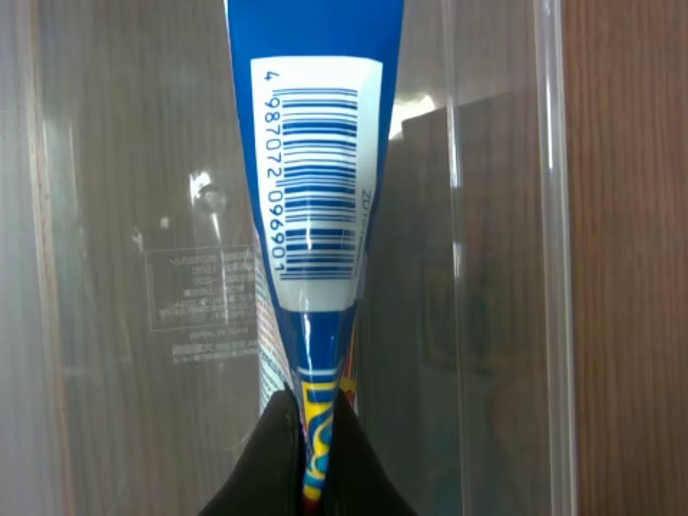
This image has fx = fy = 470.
How far away from the viewer does the point at [572, 258] sit (cm)? Digits only.
23.2
Can you tell how far the point at [112, 397] is from the camera (cm)? Digits only.
16.2
Determine whether the point at [88, 265] is positioned farther from the camera than the point at [660, 39]. Reply YES or NO.
NO
the camera and the point at [416, 420] less than 50 centimetres apart? Reply YES or NO.
YES
Now find how far the point at [457, 356] is from the point at [416, 420]. (in cm) Digits only.
3.4
Find out if the point at [482, 142] is farther than 40 centimetres from the camera
Reply YES or NO.
NO
What distance separates the point at [112, 397] from the point at [88, 265] (cm)? Digits only.
4.9
Please determine how far apart the point at [482, 142] and the point at [660, 39] are. (in cm) Digits only.
12.0
